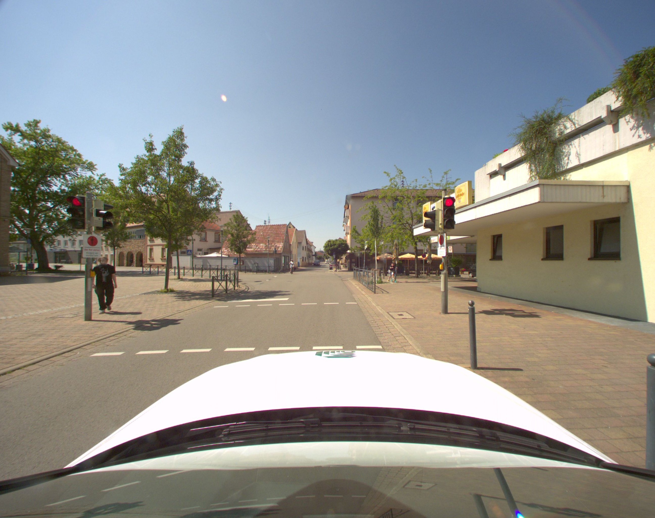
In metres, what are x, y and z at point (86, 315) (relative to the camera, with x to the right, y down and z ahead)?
(-6.92, 1.61, 6.89)

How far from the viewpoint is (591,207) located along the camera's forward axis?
20.7 feet

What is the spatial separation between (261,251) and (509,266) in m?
34.7

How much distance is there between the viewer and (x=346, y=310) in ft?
23.3

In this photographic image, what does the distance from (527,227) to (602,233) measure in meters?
2.05

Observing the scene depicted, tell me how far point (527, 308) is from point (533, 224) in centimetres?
310

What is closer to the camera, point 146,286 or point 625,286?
point 625,286

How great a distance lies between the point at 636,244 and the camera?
213 inches

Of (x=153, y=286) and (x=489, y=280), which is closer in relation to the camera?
(x=489, y=280)

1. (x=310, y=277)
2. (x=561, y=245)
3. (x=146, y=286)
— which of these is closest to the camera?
(x=561, y=245)

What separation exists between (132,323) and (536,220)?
12037 millimetres

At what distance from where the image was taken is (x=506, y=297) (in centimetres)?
871

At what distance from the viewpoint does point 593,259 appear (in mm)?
6213

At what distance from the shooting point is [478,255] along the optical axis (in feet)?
35.3

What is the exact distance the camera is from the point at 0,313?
704 cm

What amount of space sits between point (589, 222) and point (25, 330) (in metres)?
13.7

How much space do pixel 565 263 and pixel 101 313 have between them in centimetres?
1342

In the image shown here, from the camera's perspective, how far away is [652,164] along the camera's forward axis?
16.9ft

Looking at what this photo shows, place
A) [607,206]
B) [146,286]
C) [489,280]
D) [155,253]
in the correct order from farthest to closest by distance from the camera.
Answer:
[155,253] → [146,286] → [489,280] → [607,206]

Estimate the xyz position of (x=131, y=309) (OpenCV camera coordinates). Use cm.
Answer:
(-641, 163, 784)

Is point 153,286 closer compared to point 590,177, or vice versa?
point 590,177

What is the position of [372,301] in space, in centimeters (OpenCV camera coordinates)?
(143, 153, 868)

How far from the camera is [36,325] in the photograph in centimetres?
576
